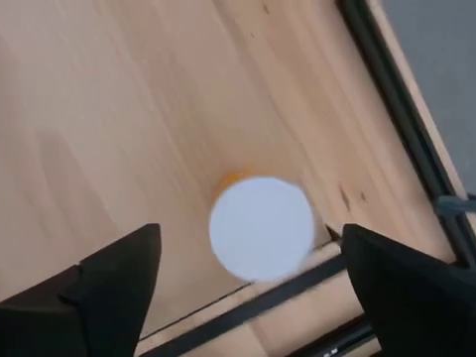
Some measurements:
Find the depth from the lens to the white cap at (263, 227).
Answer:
13.9 centimetres
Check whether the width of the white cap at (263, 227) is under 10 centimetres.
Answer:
yes
